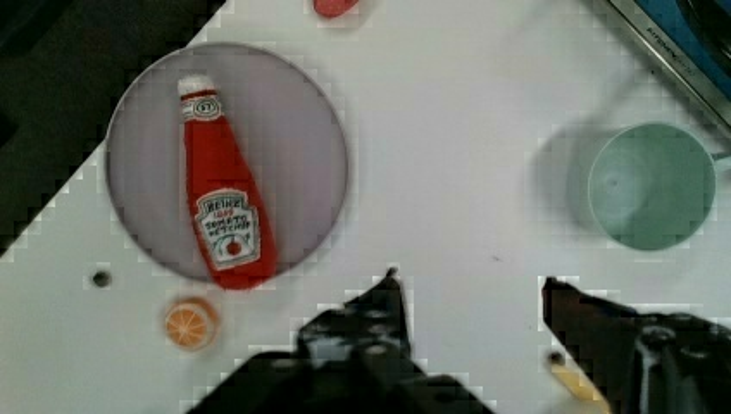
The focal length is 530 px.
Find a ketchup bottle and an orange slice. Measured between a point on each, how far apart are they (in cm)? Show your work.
Ketchup bottle: pixel (223, 202), depth: about 51.1 cm
Orange slice: pixel (190, 321), depth: about 55.5 cm
Difference across the image: about 13.2 cm
Depth difference = 55.5 - 51.1 = 4.4 cm
Straight-line distance = sqrt(difference across the image^2 + depth difference^2) = sqrt(13.2^2 + 4.4^2) = 13.9 cm
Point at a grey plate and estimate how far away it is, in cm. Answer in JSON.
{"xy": [147, 171], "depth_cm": 55.3}
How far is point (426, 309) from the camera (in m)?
0.571
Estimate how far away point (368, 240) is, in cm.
56.9
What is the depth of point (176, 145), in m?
0.557
